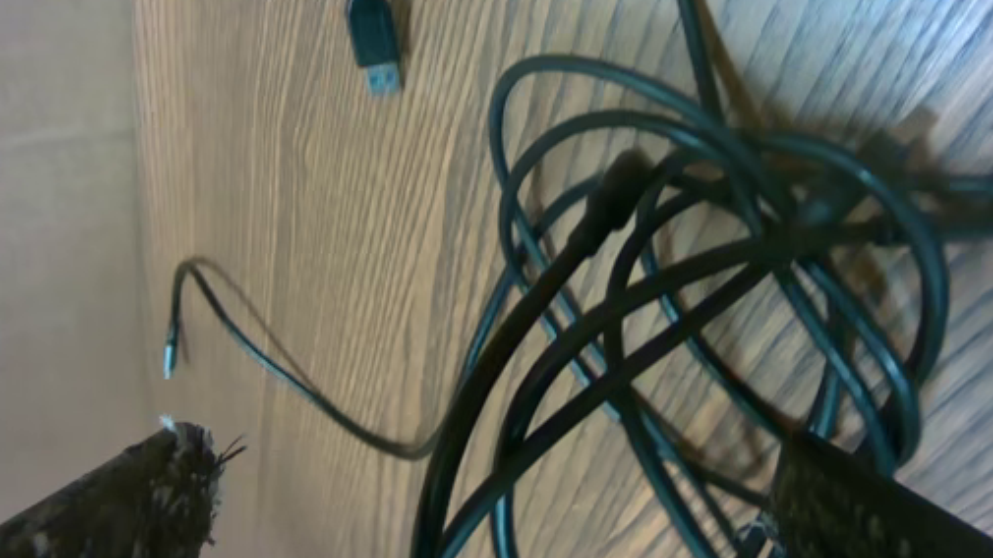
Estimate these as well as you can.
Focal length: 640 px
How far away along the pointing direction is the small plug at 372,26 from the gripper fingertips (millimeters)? 164
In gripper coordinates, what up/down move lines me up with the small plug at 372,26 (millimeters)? 42 up
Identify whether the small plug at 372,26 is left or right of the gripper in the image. left
